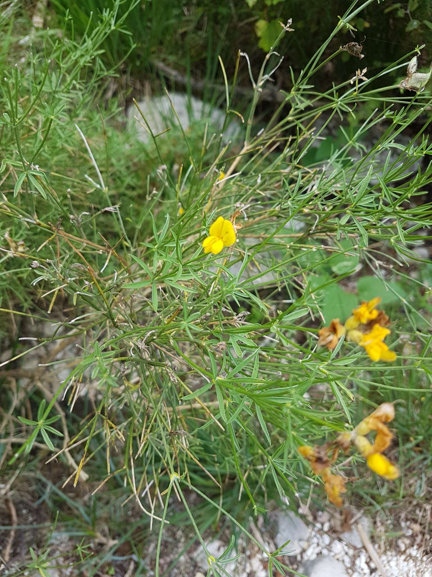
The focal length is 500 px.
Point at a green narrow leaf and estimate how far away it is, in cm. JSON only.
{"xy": [262, 423], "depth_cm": 27.9}
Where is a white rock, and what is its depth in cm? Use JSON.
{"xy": [184, 112], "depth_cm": 63.2}
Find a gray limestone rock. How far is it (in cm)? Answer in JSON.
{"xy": [291, 532], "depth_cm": 49.9}
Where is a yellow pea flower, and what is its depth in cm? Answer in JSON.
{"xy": [377, 344], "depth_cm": 24.4}
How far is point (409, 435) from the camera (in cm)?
51.1
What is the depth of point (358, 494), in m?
0.51
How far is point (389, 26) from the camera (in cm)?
40.6
